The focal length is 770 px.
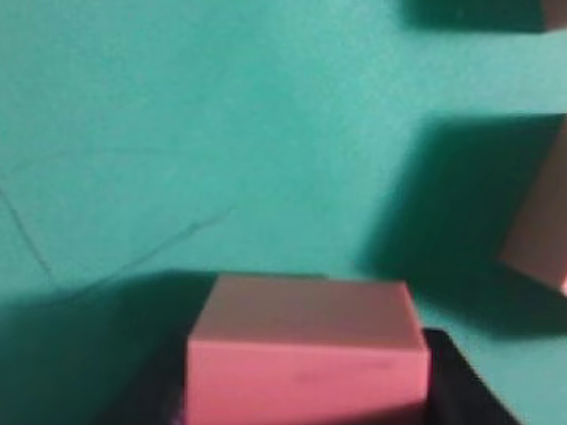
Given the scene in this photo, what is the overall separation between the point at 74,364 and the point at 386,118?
0.07 meters

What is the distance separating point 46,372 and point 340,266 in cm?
5.5

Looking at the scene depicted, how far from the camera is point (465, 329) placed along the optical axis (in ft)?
0.47

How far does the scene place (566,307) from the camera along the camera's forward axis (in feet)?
0.47

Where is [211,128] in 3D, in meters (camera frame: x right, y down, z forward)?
(-0.013, -0.015, 0.137)

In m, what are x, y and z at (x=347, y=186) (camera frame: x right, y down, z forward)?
(0.012, -0.005, 0.139)

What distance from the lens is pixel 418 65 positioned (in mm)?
137

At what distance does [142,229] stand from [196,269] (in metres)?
0.01

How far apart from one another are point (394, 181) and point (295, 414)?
53 millimetres

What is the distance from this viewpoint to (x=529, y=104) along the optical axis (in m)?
0.14

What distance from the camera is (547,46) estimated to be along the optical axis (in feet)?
0.45

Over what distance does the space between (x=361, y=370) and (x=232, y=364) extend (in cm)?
1.6

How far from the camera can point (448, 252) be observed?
5.55 inches

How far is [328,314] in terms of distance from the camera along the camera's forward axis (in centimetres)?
11.3

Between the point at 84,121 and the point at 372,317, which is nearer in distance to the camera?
the point at 372,317

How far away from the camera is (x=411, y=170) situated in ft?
0.46

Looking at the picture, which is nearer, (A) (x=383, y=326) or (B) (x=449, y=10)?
(A) (x=383, y=326)

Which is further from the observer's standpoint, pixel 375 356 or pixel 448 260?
pixel 448 260

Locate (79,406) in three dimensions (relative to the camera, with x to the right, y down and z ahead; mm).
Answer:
(-36, 34, 141)

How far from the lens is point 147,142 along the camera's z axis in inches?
5.36
